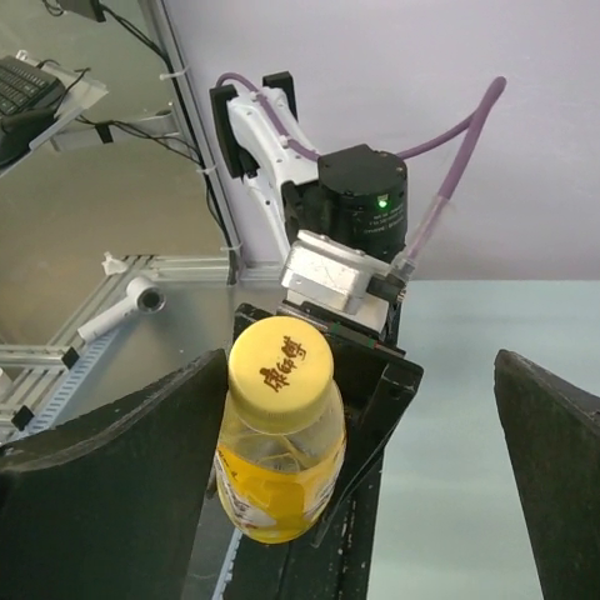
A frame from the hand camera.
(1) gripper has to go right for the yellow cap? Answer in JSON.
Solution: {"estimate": false}
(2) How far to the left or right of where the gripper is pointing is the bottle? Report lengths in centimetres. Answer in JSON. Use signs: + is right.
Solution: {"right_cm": -2.7}
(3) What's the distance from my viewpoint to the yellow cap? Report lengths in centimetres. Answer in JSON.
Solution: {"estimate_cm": 14.1}
